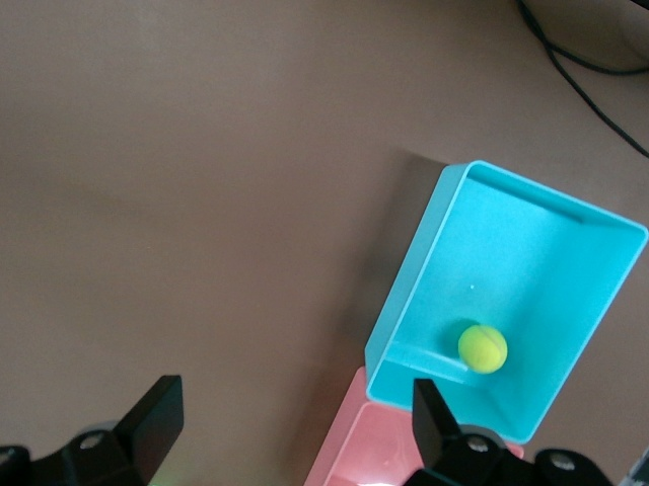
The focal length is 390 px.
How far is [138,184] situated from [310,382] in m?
0.365

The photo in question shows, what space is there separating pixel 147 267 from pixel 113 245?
52 mm

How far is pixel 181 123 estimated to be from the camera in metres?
0.479

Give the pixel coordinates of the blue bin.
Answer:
(426, 262)

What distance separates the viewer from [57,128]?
1.559 ft

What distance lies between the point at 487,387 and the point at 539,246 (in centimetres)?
22.9

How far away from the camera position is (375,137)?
49.0 cm

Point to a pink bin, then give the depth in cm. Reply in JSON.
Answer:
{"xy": [375, 446], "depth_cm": 60.7}

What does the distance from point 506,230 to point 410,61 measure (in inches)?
9.99

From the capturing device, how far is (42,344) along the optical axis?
0.552 metres

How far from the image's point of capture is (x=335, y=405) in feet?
1.951

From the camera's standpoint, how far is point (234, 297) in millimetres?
542

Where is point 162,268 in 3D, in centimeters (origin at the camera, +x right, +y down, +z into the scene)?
(-22.1, 3.3, 52.7)

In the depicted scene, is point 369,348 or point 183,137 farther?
point 369,348

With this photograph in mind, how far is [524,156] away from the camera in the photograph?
1.644 ft

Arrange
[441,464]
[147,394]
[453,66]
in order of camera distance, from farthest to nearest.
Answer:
[453,66], [147,394], [441,464]

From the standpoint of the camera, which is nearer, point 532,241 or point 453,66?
point 453,66

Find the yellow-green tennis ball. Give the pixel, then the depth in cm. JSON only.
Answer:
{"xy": [484, 347], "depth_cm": 52.6}

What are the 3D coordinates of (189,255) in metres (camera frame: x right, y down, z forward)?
(-0.184, 0.015, 0.524)

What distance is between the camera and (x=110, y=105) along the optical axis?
47.1 cm
